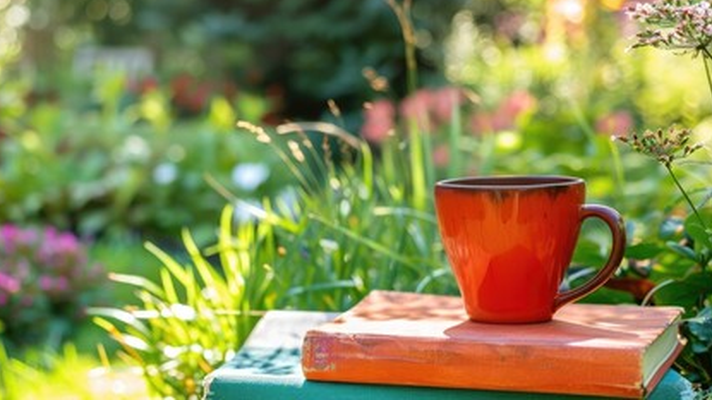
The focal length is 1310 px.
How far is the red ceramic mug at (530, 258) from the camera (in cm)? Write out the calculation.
Opposite edges: (441, 237), (626, 237)
Actual size ≈ 23.6 cm
Apparent size = 626 - 441 = 185 px
Depth = focal length * actual size / apparent size = 1310 * 23.6 / 185 = 167.1 cm
